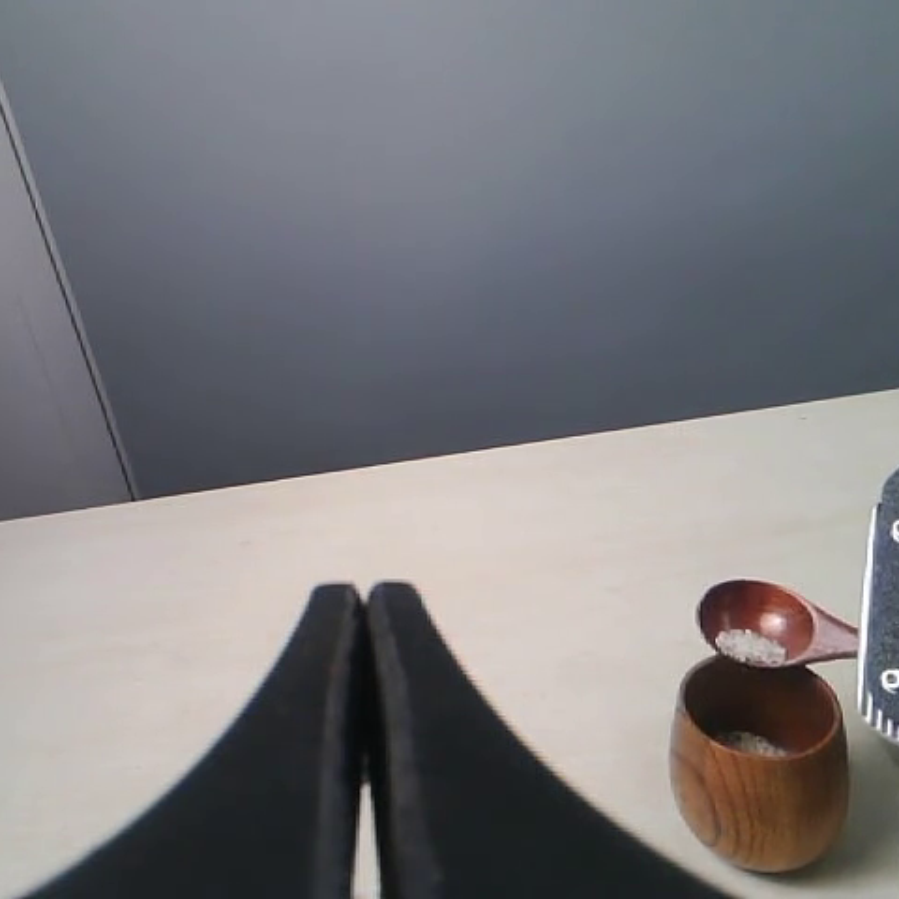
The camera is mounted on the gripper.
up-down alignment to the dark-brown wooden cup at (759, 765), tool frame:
down by 20 centimetres
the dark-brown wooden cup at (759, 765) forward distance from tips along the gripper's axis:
20 centimetres
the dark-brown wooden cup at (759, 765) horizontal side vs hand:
right
